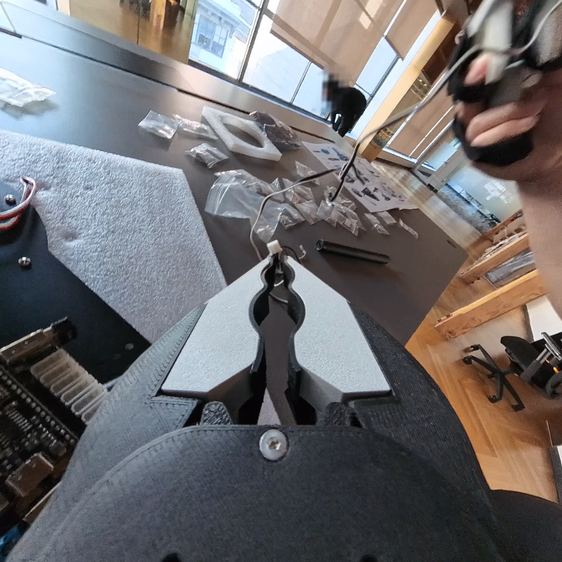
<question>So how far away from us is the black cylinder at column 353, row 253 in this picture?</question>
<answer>The camera is 362 millimeters from the black cylinder at column 353, row 253.</answer>
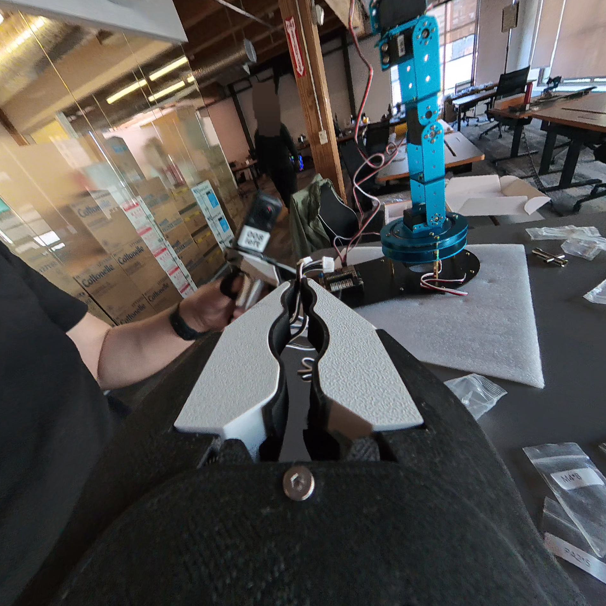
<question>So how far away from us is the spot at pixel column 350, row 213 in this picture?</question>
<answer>The camera is 1736 millimeters from the spot at pixel column 350, row 213.</answer>
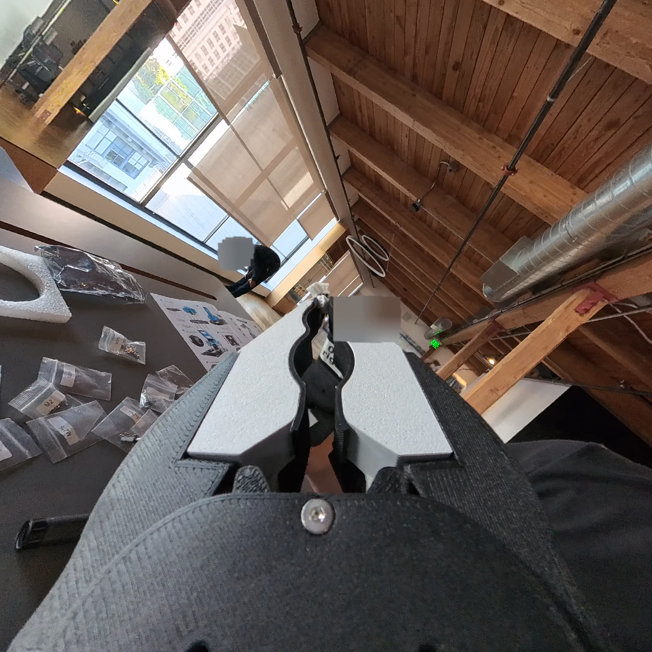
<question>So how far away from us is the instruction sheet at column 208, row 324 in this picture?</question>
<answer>The camera is 629 millimeters from the instruction sheet at column 208, row 324.</answer>
